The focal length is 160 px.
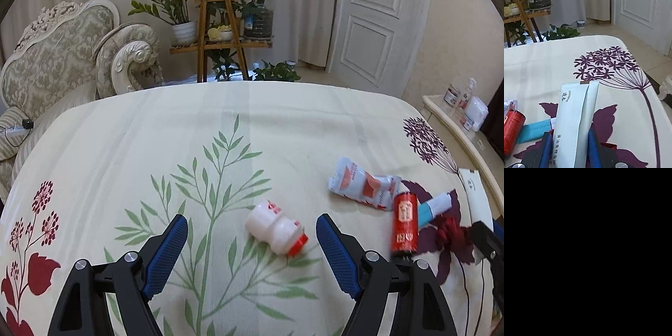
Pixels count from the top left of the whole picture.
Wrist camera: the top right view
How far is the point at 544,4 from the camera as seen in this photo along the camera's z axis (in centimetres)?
103.6

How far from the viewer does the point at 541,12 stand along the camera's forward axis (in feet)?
3.401

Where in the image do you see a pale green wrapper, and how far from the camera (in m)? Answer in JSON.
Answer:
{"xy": [576, 119], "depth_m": 0.122}

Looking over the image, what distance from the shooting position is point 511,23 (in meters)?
1.072

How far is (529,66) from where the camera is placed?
0.276m

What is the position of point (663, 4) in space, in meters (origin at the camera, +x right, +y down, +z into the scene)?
(0.705, -0.732, 1.260)

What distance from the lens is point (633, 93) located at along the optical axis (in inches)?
8.54

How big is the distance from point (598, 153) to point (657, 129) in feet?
0.379

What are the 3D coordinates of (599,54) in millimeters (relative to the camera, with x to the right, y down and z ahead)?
(21, -52, 290)

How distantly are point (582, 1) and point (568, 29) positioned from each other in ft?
2.710

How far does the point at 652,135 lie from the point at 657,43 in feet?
5.184

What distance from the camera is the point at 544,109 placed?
20.4 cm

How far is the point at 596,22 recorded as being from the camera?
205.7cm

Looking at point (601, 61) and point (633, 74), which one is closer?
point (633, 74)

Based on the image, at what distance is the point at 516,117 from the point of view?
0.165 metres

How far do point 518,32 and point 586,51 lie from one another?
1033 millimetres

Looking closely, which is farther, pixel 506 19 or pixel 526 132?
pixel 506 19

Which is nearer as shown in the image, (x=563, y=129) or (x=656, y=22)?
(x=563, y=129)
